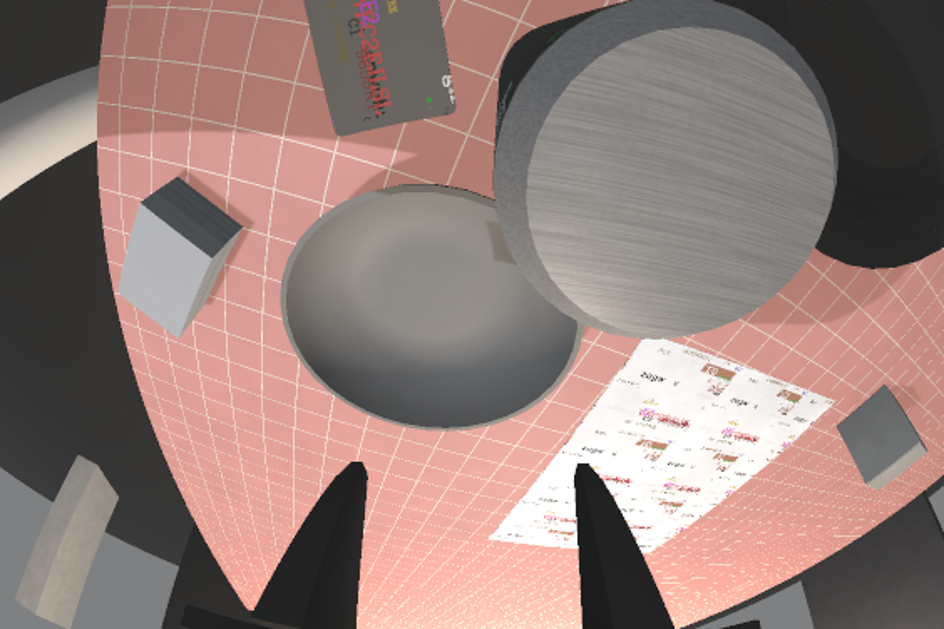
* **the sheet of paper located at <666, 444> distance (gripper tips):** 246 mm
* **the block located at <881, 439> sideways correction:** 332 mm right
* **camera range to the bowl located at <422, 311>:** 221 mm
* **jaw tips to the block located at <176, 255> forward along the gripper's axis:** 91 mm
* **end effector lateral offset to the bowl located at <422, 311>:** 32 mm left
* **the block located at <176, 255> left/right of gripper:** left
